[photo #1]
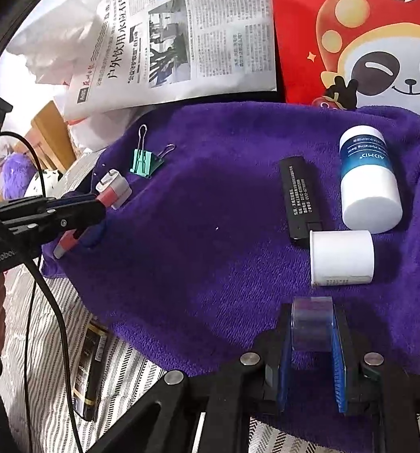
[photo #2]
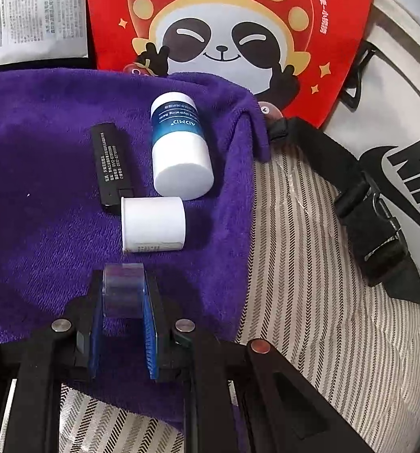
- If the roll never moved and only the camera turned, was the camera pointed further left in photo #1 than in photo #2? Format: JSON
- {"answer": "yes"}
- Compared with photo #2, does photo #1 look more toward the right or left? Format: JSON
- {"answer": "left"}
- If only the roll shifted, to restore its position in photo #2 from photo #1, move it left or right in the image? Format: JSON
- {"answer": "left"}
